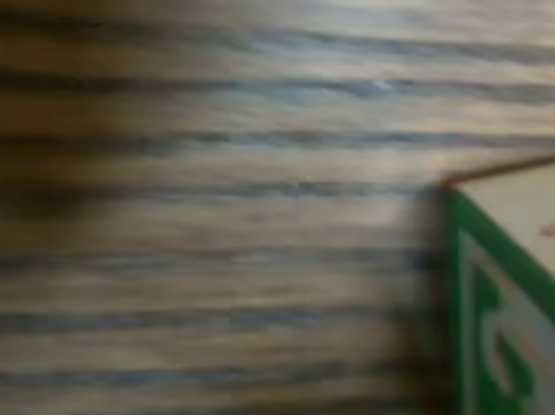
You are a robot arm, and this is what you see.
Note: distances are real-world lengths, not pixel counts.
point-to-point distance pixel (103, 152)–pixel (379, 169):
2.3cm
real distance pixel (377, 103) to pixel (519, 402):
2.8cm
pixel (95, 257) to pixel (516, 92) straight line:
3.9cm
